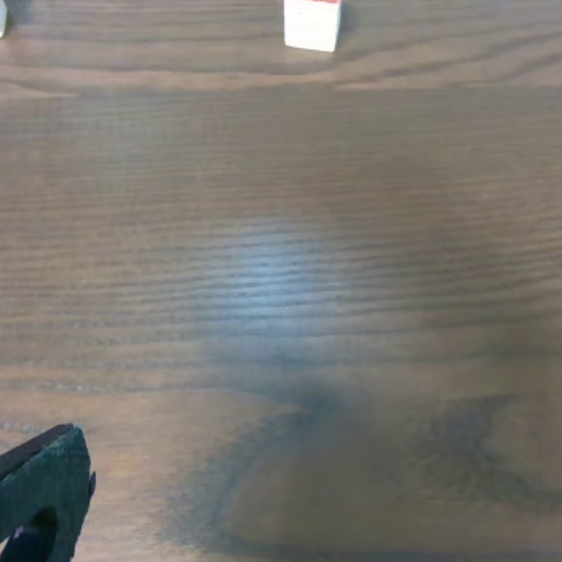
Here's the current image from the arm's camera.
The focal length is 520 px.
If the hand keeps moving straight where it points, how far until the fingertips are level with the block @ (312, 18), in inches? 9.9 inches
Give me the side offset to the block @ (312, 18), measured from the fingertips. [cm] 1.3 centimetres to the left
